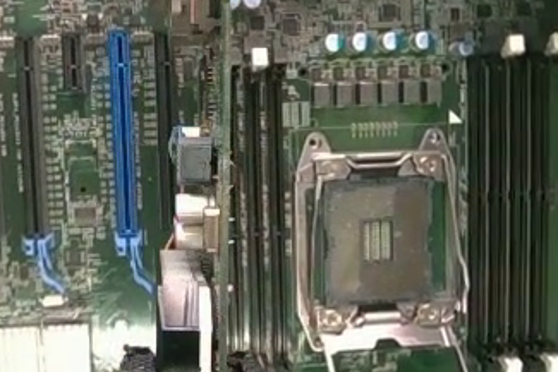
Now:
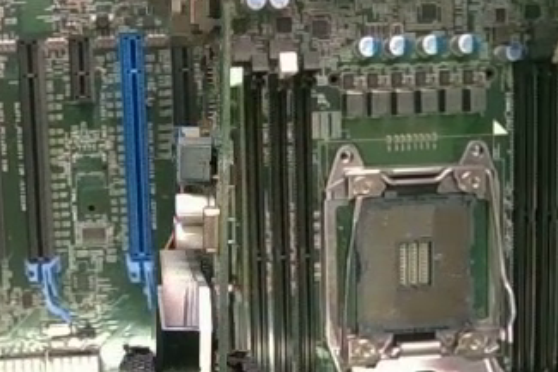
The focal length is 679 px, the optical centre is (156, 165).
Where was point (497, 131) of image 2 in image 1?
[452, 120]
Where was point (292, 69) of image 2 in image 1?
[264, 63]
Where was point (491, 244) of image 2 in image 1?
[448, 223]
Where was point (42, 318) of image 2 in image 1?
[37, 289]
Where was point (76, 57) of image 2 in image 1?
[68, 52]
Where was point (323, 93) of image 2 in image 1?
[293, 85]
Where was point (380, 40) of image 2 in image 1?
[344, 37]
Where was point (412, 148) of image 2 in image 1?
[375, 135]
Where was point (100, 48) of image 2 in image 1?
[90, 44]
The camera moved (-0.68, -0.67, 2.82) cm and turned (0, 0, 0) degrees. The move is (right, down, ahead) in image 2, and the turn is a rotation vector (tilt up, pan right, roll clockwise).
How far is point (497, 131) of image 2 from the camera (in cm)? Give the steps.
Same point in image 1: (452, 120)
Lens distortion: small
With the camera's turn undone = (452, 120) rotated by (0, 0, 0) degrees = (452, 120)
Shift in x = 452 − 497 = -45 px
Pixels from centre = 452 − 156 = 296 px
Depth = (focal length × move right − pixels from centre × move ahead) / shift = (679 × (-0.68) − 296 × 2.82) / (-45) = (-461.72 − 834.72) / (-45) = -1296.44 / (-45) = 28.8 cm
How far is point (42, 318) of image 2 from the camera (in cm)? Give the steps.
Same point in image 1: (37, 289)
Lens distortion: small
With the camera's turn undone = (37, 289) rotated by (0, 0, 0) degrees = (37, 289)
Shift in y = 289 − 318 = -29 px
Pixels from centre = 289 − 165 = 124 px
Depth = (focal length × move down − pixels from centre × move ahead) / shift = (679 × (-0.67) − 124 × 2.82) / (-29) = (-454.93 − 349.68) / (-29) = -804.61 / (-29) = 27.7 cm
